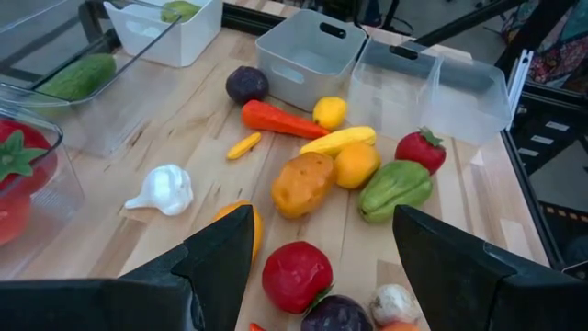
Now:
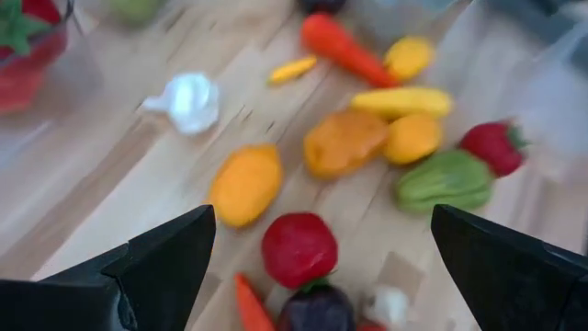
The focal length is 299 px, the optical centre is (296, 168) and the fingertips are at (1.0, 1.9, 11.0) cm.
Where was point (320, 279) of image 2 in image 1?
[324, 293]
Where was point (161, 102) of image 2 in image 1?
[141, 196]
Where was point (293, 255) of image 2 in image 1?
[292, 276]
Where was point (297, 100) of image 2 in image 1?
[256, 166]
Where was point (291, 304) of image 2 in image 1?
[306, 322]
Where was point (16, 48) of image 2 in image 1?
[21, 171]
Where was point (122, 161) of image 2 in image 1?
[116, 257]
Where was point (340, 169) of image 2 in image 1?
[308, 201]
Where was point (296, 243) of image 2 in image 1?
[292, 265]
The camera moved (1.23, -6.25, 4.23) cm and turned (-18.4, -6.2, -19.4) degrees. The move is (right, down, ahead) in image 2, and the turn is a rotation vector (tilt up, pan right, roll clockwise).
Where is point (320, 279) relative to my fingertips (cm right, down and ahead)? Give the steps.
Match in image 1: (324, 293)
Lens distortion: small
With the camera's turn undone = (324, 293) rotated by (18.4, 6.2, 19.4) degrees = (328, 200)
Parallax in y = 200 - 279 = -79 px
Pixels from centre = 200 - 168 = 32 px
Depth = (focal length * move down - pixels from centre * move ahead) / parallax = (299 * (-6.25) - 32 * 4.23) / (-79) = (-1868.75 - 135.36) / (-79) = -2004.11 / (-79) = 25.4 cm
Right of the camera = (x - centre x) * depth / focal length = (320 - 296) * 25.4 / 299 = 2.0 cm
Down from the camera = (y - centre y) * depth / focal length = (279 - 168) * 25.4 / 299 = 9.4 cm
Offset = (right, down, depth) - fingertips = (2.0, 9.4, 25.4) - (1.0, 1.9, 11.0) = (1.0, 7.5, 14.4) cm
Would closing now pinch that exact spot? no
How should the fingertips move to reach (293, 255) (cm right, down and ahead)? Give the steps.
Match in image 1: (292, 276)
Lens distortion: small
With the camera's turn undone = (292, 276) rotated by (18.4, 6.2, 19.4) degrees = (305, 176)
Parallax in y = 176 - 255 = -79 px
Pixels from centre = 176 - 168 = 8 px
Depth = (focal length * move down - pixels from centre * move ahead) / parallax = (299 * (-6.25) - 8 * 4.23) / (-79) = (-1868.75 - 33.84) / (-79) = -1902.59 / (-79) = 24.1 cm
Right of the camera = (x - centre x) * depth / focal length = (293 - 296) * 24.1 / 299 = -0.2 cm
Down from the camera = (y - centre y) * depth / focal length = (255 - 168) * 24.1 / 299 = 7.0 cm
Offset = (right, down, depth) - fingertips = (-0.2, 7.0, 24.1) - (1.0, 1.9, 11.0) = (-1.2, 5.1, 13.1) cm
Would closing now pinch that exact spot? no
